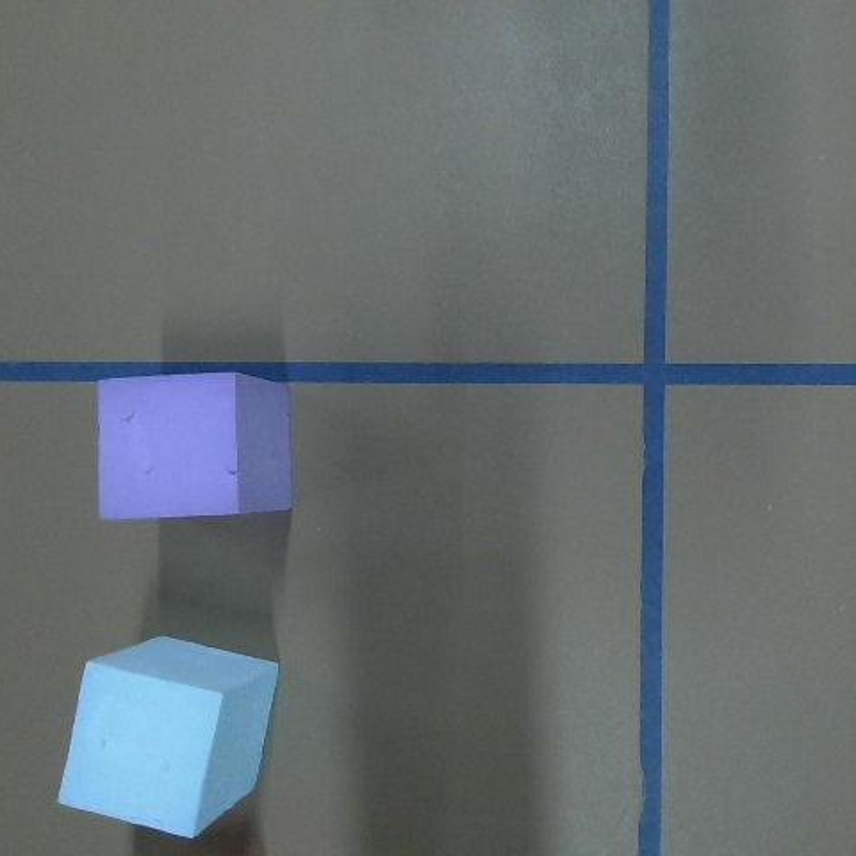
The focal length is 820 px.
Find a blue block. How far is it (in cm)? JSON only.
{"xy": [172, 714], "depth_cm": 33.8}
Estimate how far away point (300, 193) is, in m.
0.411
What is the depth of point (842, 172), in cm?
39.3
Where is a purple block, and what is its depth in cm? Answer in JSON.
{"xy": [193, 444], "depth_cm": 34.6}
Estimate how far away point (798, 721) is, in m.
0.379
